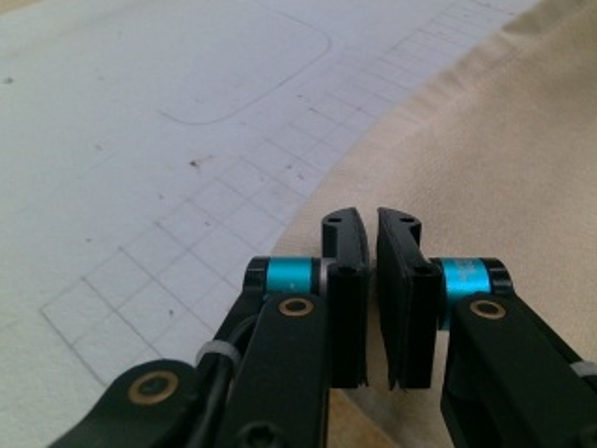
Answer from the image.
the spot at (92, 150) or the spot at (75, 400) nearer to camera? Comparing the spot at (92, 150) with the spot at (75, 400), the nearer to the camera is the spot at (75, 400).
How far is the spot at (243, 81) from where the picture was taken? The distance from the camera to the spot at (243, 81) comes out to 27.6 centimetres.
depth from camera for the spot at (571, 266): The distance between the lens and the spot at (571, 266) is 16.0 centimetres.
